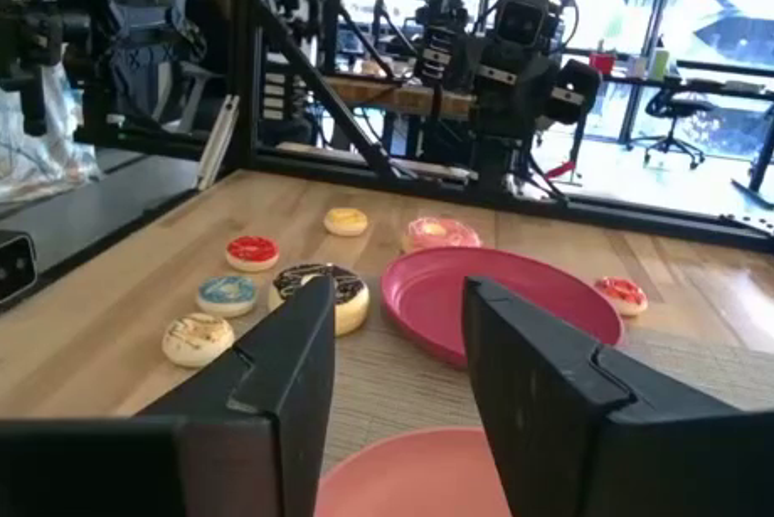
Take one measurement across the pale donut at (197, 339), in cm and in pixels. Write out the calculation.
Actual size ≈ 4.5 cm
Opposite edges: (165, 354), (227, 323)
Apparent size = sqrt((227 - 165)^2 + (354 - 323)^2) = 69 px
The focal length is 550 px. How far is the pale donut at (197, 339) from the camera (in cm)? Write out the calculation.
Distance = focal length * actual size / apparent size = 550 * 4.5 / 69 = 35.9 cm
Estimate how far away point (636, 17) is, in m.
3.999
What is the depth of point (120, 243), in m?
0.541
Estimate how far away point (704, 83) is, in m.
3.939
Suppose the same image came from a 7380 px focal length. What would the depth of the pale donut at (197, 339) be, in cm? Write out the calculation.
Distance = focal length * actual size / apparent size = 7380 * 4.5 / 69 = 481.3 cm
